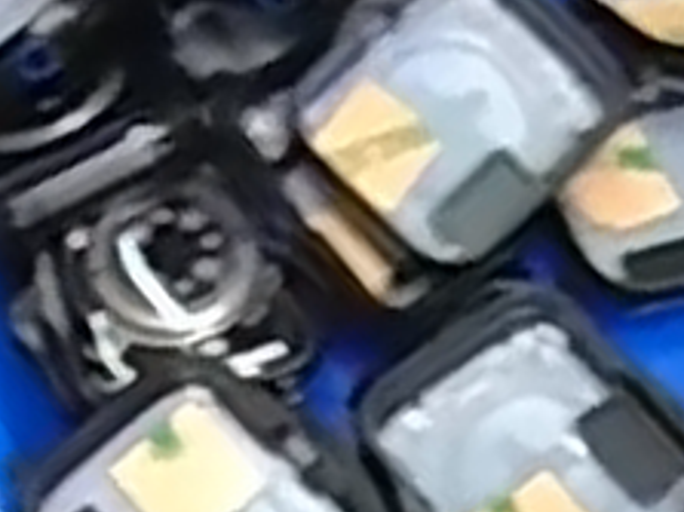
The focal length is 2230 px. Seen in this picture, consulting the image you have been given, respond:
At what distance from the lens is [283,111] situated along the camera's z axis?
12.77 inches

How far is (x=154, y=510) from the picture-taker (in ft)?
0.988

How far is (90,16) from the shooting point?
1.057ft

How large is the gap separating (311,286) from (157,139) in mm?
30

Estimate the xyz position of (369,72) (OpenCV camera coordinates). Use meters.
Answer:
(0.004, -0.027, 0.328)

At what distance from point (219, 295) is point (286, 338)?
0.011m

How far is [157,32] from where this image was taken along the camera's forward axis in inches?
13.09

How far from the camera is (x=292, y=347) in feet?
1.039

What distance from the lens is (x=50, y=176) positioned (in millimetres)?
316

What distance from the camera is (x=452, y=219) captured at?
0.323 metres

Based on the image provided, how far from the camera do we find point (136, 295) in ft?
1.030

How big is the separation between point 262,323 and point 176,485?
0.090 feet

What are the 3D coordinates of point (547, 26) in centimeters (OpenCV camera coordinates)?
(3.1, -3.4, 33.3)

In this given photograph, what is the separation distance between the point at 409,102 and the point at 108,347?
5.8cm

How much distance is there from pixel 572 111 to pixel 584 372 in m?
0.039

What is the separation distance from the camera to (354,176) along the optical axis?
32.3cm

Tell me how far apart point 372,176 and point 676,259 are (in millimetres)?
47

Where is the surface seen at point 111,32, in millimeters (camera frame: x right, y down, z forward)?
(-34, -33, 327)
